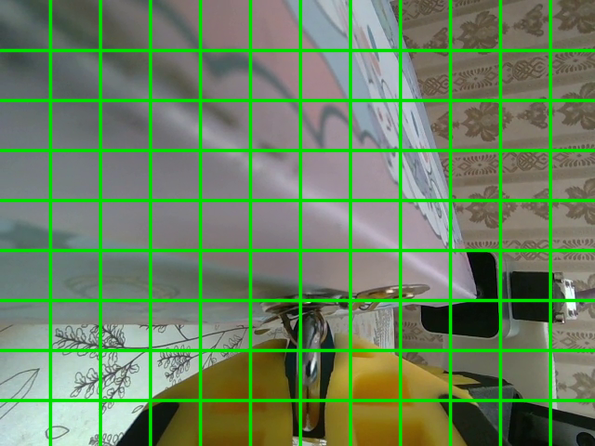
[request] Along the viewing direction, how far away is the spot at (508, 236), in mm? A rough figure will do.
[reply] about 576 millimeters
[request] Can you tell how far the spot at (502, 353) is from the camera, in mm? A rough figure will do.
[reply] about 176 millimeters
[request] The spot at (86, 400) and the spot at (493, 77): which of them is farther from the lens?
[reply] the spot at (493, 77)
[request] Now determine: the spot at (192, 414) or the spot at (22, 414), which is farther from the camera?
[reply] the spot at (22, 414)
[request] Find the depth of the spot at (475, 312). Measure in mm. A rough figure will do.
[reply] about 174 millimeters
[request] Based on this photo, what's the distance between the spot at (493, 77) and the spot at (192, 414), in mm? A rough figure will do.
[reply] about 669 millimeters
